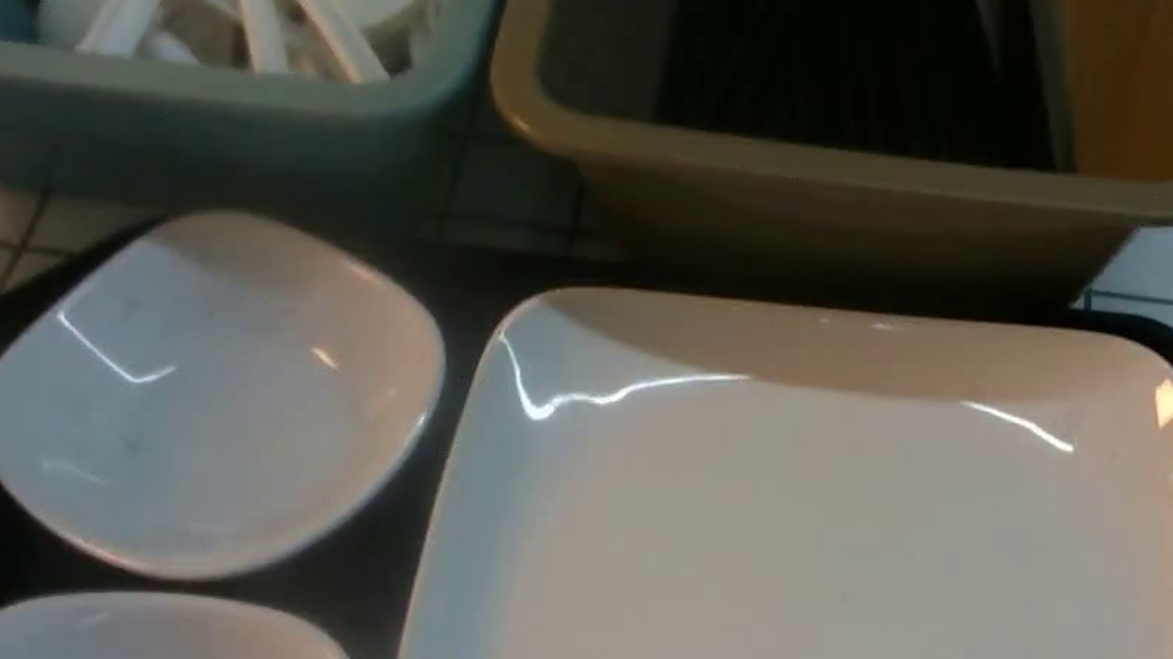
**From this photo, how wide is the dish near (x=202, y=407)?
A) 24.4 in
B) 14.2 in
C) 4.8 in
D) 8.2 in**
C)

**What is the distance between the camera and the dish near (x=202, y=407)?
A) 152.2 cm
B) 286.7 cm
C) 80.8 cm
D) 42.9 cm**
D)

